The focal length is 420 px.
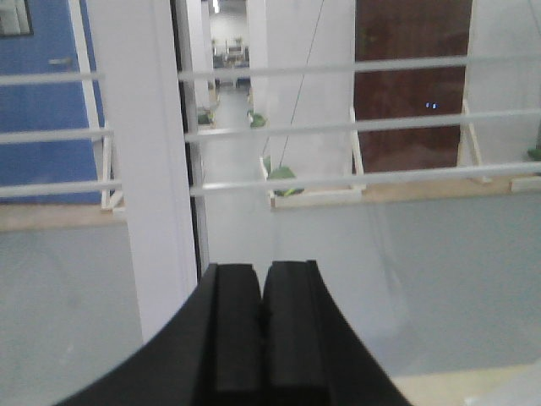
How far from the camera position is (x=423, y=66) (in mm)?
494

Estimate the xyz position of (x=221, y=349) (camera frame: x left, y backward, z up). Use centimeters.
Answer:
(0.8, -8.4, -3.3)

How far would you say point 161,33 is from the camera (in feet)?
1.48

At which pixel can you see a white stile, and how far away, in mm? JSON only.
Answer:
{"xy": [143, 169], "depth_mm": 496}

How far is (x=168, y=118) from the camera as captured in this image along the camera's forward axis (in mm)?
477

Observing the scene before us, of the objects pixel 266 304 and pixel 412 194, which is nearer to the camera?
pixel 266 304

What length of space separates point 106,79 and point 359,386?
0.46 m

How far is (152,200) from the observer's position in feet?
1.66

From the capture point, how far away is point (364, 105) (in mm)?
493

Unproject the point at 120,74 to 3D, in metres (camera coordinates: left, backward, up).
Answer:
(0.157, -0.465, 0.123)

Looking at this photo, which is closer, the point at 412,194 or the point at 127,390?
the point at 127,390

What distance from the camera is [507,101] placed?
0.53m

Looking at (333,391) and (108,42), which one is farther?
(108,42)

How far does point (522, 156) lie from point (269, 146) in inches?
12.10

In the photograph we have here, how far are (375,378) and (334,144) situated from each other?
461mm

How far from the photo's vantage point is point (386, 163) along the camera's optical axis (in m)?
0.52

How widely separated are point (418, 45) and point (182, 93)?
28.4 cm

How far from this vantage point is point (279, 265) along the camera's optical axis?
108mm
